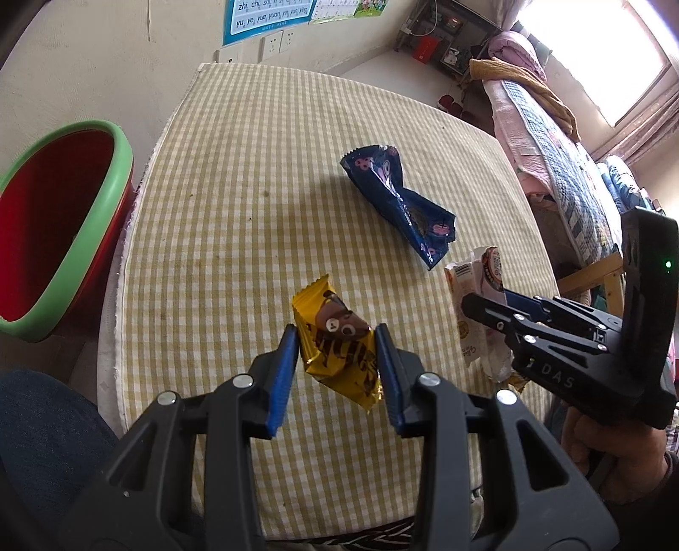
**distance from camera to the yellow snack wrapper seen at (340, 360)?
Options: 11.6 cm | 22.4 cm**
11.6 cm

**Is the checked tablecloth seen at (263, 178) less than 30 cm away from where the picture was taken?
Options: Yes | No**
Yes

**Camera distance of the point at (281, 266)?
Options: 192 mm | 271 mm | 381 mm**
192 mm

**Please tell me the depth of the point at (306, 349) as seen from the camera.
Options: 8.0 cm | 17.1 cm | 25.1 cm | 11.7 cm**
11.7 cm

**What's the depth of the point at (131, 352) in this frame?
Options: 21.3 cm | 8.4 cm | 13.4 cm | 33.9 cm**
13.4 cm

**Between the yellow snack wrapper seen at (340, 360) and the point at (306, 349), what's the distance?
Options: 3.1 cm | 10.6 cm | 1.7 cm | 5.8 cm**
1.7 cm

